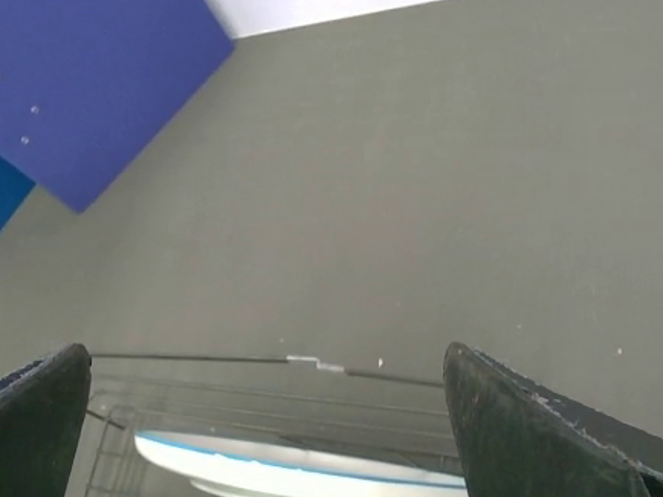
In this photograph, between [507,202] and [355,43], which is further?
[355,43]

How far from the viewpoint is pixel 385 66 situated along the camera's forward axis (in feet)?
2.082

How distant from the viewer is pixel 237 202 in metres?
0.619

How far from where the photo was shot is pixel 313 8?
2.278ft

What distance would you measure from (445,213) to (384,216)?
54mm

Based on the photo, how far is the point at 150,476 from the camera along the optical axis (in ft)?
1.643

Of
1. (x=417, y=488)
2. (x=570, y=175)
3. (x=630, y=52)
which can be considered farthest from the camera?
(x=630, y=52)

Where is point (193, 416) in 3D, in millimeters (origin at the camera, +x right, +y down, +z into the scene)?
(-122, 148, 514)

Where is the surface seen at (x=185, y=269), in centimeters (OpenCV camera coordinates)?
(-14.9, 2.2, 60.0)

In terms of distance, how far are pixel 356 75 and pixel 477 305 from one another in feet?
0.974

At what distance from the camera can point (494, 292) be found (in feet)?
1.553

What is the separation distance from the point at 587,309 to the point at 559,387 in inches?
2.41

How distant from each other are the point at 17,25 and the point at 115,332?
1.031 ft

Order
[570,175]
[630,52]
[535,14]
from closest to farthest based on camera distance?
[570,175] → [630,52] → [535,14]

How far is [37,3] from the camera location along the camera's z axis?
564 mm

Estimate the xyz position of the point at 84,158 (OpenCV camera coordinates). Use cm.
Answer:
(-28.4, -10.4, 67.2)

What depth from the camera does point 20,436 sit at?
0.102m

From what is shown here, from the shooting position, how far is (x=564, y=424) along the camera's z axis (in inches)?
3.79

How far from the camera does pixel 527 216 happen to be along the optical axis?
0.494 m

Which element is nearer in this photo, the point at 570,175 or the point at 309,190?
the point at 570,175

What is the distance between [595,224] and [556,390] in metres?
0.134

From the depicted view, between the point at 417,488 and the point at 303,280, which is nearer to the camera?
the point at 417,488

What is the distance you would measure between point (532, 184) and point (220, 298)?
294 millimetres
